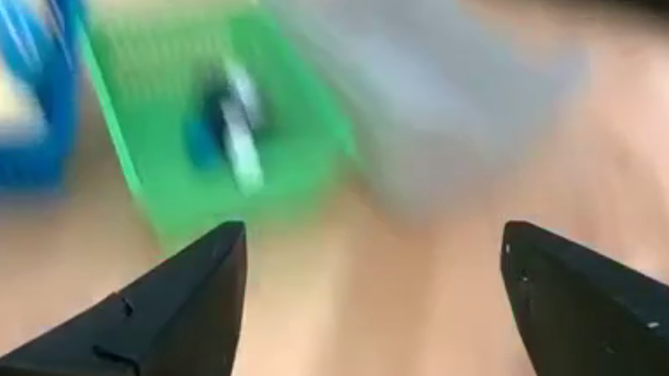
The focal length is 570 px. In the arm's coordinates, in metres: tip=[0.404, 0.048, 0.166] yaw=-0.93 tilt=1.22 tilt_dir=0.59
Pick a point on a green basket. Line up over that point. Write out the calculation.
Green basket: at (159, 41)
Spot straight below the gripper: below the image
Offset right in the image ≈ -0.098 m
Offset up in the image ≈ 0.247 m
Image right, in the arm's axes = (cos(yaw), sin(yaw)) = (cos(-0.93), sin(-0.93)) = (0.598, -0.802)
Image up, in the arm's axes = (-sin(yaw), cos(yaw)) = (0.802, 0.598)
Move = offset right × image right + offset up × image up = -0.098 × (0.598, -0.802) + 0.247 × (0.802, 0.598) = (0.139, 0.226) m
New position = tip + move = (0.404, 0.048) + (0.139, 0.226) = (0.543, 0.274) m
Distance to move = √(0.139² + 0.226²) = 0.265 m
Lined up before the move (within 0.02 m)? 0.265 ≥ 0.02, so no
